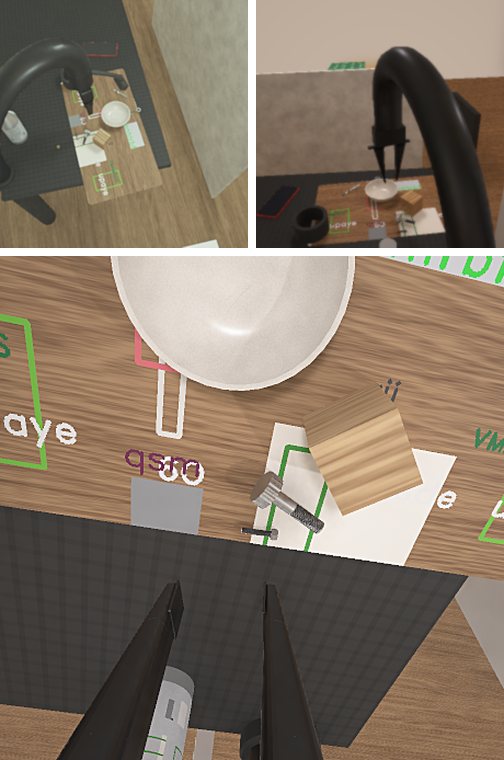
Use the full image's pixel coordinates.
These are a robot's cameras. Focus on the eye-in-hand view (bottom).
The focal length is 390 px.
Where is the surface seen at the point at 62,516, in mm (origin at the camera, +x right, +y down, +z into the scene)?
(-135, 7, 293)

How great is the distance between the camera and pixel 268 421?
246 millimetres

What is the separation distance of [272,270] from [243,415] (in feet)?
0.262

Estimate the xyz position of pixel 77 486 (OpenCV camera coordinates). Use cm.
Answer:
(-11.9, -1.5, 27.7)

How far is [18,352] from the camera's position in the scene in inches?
9.07

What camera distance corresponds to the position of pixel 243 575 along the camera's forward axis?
1.041 feet

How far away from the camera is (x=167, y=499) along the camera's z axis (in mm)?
280

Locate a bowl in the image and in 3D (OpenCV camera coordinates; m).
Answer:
(235,305), at (-0.009, -0.107, 0.208)

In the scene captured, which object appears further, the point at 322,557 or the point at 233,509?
the point at 322,557

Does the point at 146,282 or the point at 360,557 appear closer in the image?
the point at 146,282

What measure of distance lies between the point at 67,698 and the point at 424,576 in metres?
0.370

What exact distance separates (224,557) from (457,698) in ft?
6.093

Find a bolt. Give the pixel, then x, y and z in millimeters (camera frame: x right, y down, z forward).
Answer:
(272, 493), at (13, -9, 249)

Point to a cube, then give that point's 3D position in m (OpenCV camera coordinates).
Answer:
(361, 449), at (0.057, -0.031, 0.202)

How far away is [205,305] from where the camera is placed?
20.8 centimetres

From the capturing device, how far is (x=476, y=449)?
250 mm

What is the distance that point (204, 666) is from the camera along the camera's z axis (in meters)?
0.382

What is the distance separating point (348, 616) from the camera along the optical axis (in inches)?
13.37

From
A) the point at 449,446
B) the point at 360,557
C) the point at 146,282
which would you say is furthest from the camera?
the point at 360,557

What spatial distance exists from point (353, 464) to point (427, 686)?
1794 mm
